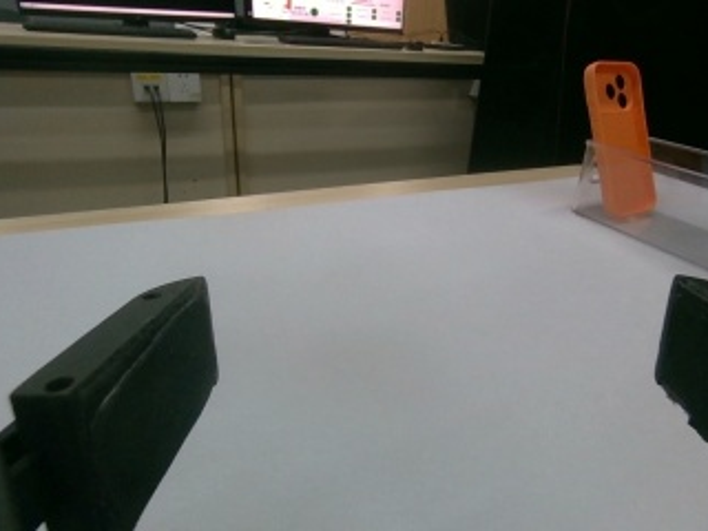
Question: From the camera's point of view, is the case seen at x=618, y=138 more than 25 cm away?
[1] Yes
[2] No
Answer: [1]

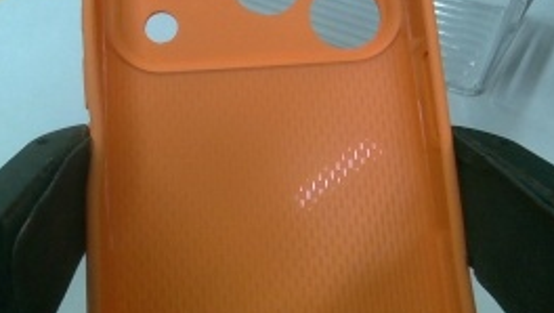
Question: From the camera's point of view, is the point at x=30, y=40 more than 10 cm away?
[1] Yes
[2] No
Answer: [1]

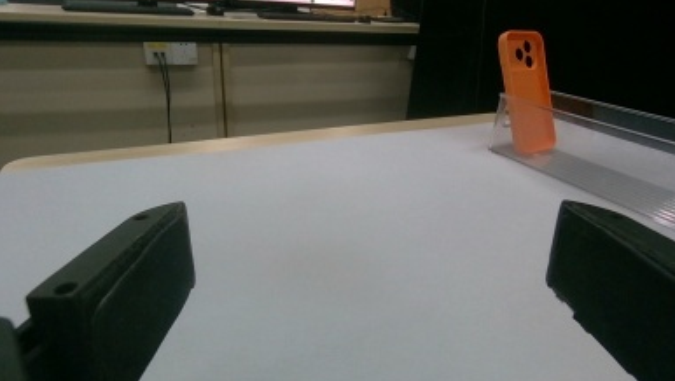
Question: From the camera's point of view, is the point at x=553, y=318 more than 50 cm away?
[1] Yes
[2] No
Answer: [2]

